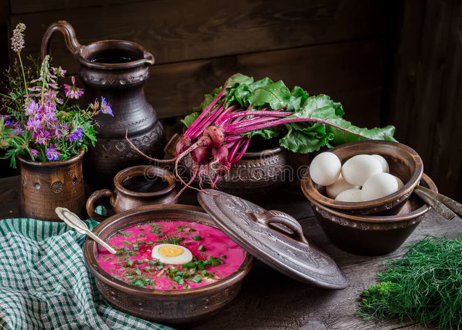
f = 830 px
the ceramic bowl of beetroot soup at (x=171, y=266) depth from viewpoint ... 1.14 m
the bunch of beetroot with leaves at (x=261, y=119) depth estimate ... 1.35 m
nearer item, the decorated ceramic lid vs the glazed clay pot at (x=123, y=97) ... The decorated ceramic lid
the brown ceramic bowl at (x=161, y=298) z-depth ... 1.05 m
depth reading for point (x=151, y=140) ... 1.38 m
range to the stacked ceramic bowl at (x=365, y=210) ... 1.18 m
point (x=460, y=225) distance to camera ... 1.32 m
